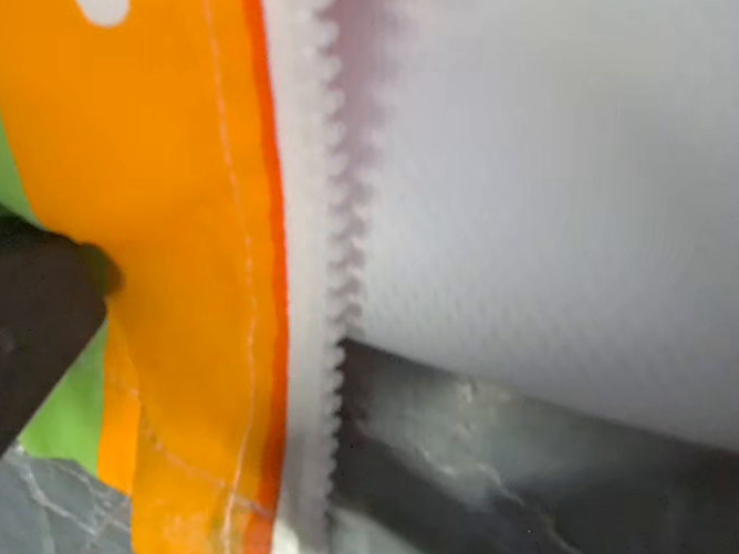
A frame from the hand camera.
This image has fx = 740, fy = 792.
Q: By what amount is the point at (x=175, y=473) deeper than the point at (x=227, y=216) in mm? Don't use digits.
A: twenty-seven millimetres
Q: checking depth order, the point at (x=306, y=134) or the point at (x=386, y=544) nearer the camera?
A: the point at (x=306, y=134)
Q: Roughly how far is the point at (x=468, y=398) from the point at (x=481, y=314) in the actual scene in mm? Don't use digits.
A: fourteen millimetres
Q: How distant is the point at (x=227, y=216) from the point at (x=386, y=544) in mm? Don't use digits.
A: fifty-three millimetres
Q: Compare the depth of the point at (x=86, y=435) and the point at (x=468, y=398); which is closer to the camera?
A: the point at (x=468, y=398)
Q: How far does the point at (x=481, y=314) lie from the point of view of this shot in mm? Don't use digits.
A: eighty-nine millimetres
